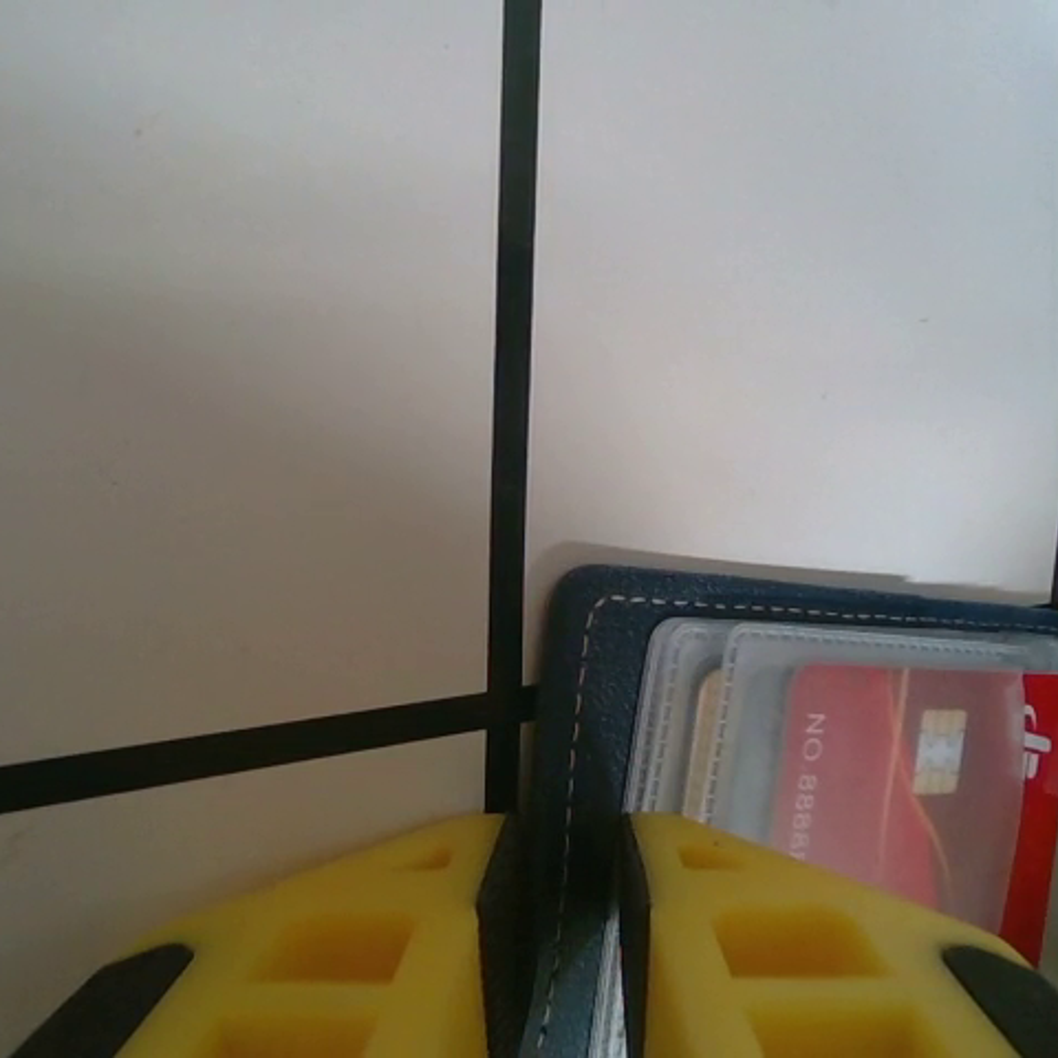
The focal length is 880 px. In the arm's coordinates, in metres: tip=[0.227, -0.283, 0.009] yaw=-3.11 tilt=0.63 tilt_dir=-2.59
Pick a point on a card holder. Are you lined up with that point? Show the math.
Card holder: pixel (609, 655)
Going straight down, the gripper lands at: (566, 851)
Offset right in the image: about 0.003 m
Offset up in the image: about 0.022 m
Image right, in the arm's axes = (cos(yaw), sin(yaw)) = (cos(-3.11), sin(-3.11)) = (-1.000, -0.032)
Image up, in the arm's axes = (-sin(yaw), cos(yaw)) = (0.032, -1.000)
Move = offset right * image right + offset up * image up = 0.003 * (-1.000, -0.032) + 0.022 * (0.032, -1.000) = (-0.002, -0.022) m
Goal = tip + move = (0.227, -0.283) + (-0.002, -0.022) = (0.225, -0.305) m
Distance to move = sqrt((-0.002)^2 + (-0.022)^2) = 0.022 m
Lined up (within 0.02 m)? 0.022 >= 0.02, so no
